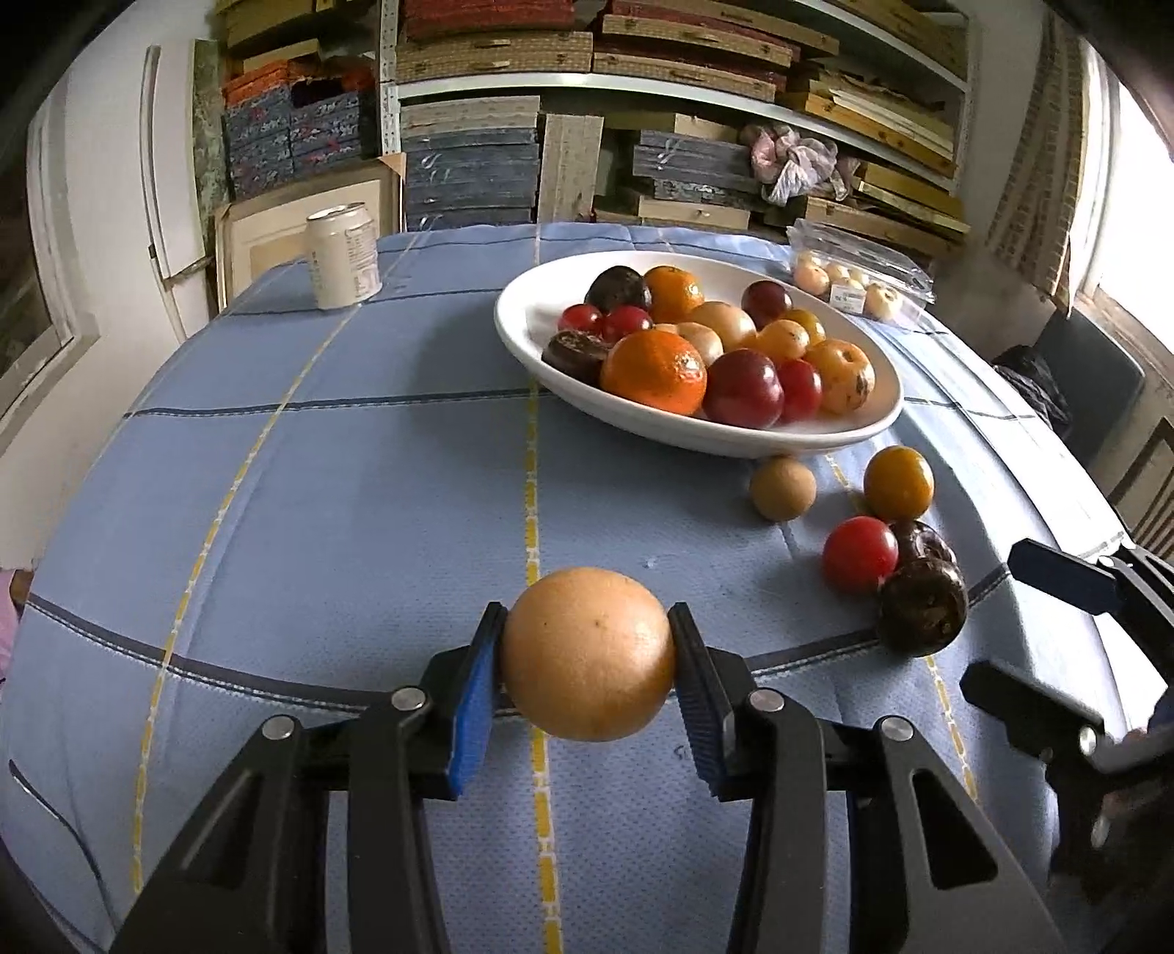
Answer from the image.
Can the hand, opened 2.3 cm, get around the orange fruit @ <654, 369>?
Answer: No.
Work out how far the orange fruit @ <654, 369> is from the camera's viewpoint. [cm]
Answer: 17.4 cm.
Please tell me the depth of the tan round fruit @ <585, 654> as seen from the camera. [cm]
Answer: 9.3 cm.
